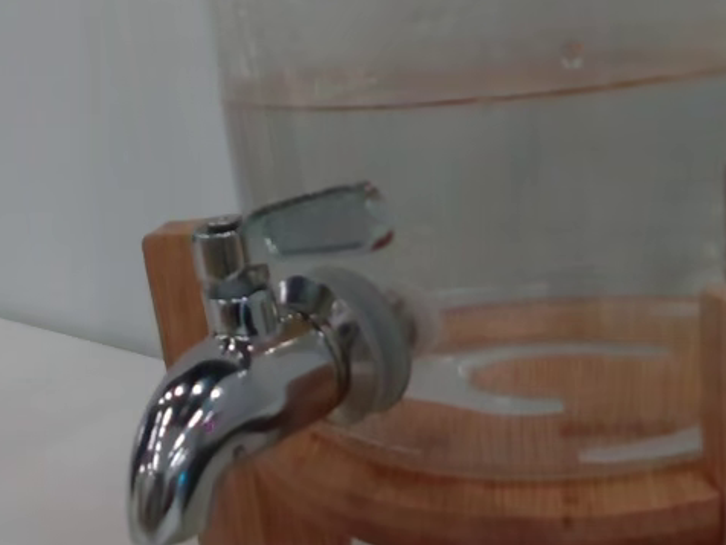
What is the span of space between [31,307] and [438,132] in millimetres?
524

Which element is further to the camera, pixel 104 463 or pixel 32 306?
pixel 32 306

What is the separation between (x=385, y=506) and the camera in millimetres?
196

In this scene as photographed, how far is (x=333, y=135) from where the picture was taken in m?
0.185

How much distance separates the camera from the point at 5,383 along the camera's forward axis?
0.563 meters

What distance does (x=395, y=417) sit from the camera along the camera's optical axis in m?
0.205

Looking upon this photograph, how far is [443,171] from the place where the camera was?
0.180 m

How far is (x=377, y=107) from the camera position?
179 millimetres

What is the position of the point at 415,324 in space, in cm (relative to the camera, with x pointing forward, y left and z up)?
(19.3, -1.1, -1.1)

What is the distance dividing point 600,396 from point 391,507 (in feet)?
0.162

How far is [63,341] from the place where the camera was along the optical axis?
62.0 cm

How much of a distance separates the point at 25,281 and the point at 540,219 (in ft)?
1.712

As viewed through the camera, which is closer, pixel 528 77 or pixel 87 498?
pixel 528 77

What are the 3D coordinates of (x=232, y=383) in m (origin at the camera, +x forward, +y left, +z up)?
(0.177, 0.024, -0.021)

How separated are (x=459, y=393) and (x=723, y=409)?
5.4 centimetres

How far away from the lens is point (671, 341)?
7.36 inches

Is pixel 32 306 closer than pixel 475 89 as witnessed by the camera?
No

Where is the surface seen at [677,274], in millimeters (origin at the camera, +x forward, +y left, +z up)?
(186, -64, 0)

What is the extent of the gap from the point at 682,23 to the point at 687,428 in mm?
80

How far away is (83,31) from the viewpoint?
502 mm

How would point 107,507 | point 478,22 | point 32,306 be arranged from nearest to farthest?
point 478,22, point 107,507, point 32,306

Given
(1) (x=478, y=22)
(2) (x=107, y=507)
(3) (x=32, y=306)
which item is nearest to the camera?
(1) (x=478, y=22)
